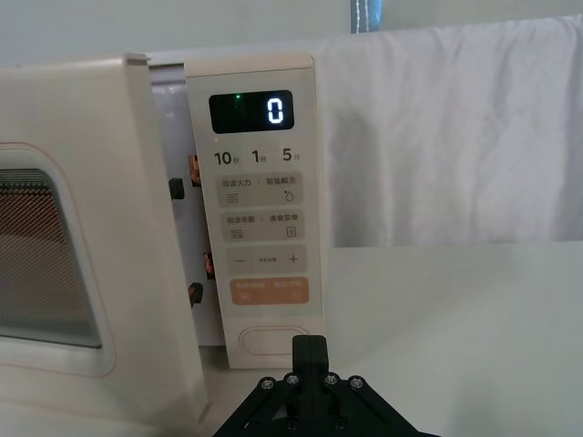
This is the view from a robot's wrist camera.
How long is it, the control panel? Answer in mm.
237 mm.
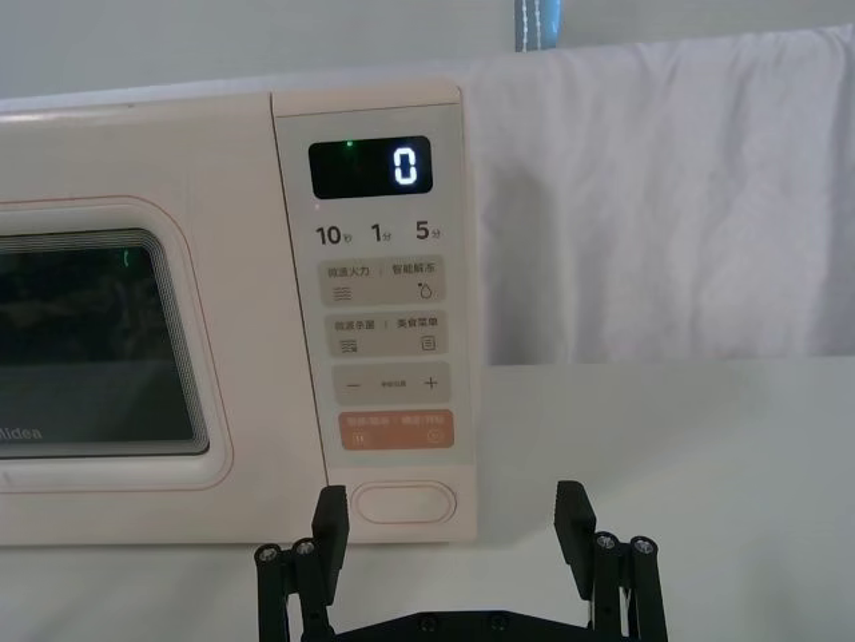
How long is it, the orange key? Answer in mm.
58 mm.
